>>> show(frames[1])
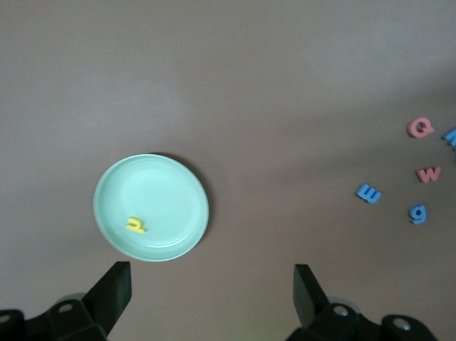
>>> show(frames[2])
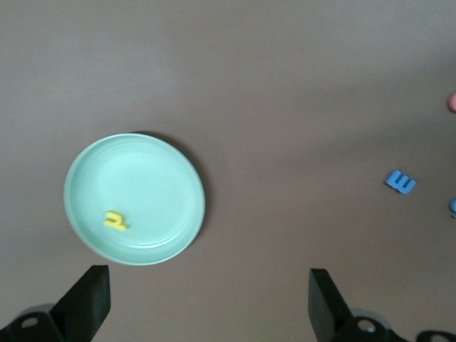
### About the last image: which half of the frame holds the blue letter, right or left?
right

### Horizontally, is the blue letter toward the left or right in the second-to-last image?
right

